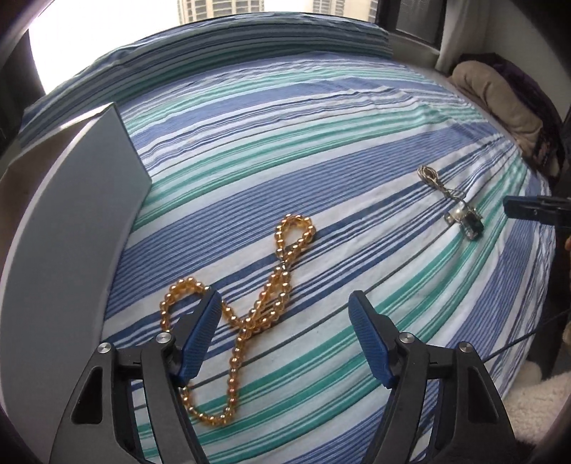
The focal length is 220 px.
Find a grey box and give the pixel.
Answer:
(82, 200)

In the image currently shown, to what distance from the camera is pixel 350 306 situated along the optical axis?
0.11m

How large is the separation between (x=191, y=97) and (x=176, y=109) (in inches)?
1.69

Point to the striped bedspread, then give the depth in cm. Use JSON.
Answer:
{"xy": [321, 143], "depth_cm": 23.2}

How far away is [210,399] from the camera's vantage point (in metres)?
0.11

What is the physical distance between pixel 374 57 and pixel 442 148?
0.57 metres

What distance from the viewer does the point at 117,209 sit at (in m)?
0.15

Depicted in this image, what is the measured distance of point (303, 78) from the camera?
0.34 meters

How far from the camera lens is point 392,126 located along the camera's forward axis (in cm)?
26.5

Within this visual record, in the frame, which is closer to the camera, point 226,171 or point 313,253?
point 313,253

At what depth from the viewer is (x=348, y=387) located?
4.49 inches

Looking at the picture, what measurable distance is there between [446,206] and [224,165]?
0.792ft

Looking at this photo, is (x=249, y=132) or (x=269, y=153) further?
(x=249, y=132)

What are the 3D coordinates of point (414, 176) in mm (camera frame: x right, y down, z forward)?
(148, -68, 212)

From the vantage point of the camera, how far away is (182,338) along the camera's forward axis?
72mm

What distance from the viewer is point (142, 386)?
10.5cm

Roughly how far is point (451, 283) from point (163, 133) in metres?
0.38

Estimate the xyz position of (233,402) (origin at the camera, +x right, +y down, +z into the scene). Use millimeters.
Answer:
(-31, 104, 107)

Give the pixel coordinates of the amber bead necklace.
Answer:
(250, 314)

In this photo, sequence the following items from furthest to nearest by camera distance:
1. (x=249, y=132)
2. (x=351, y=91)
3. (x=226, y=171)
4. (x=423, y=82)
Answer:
(x=423, y=82), (x=351, y=91), (x=249, y=132), (x=226, y=171)
